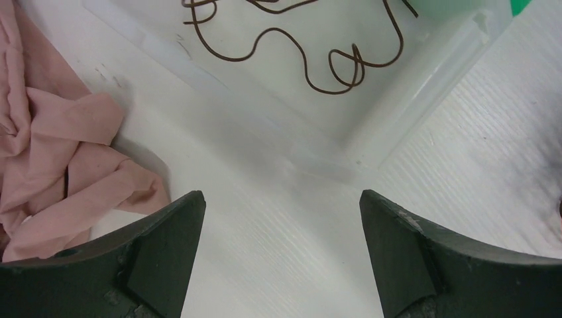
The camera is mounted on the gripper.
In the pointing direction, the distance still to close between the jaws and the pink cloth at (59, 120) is 0.066 m.
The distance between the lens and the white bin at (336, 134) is 0.207 m.
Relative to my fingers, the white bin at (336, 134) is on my right.
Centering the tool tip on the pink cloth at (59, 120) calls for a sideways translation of 0.154 m to the left.
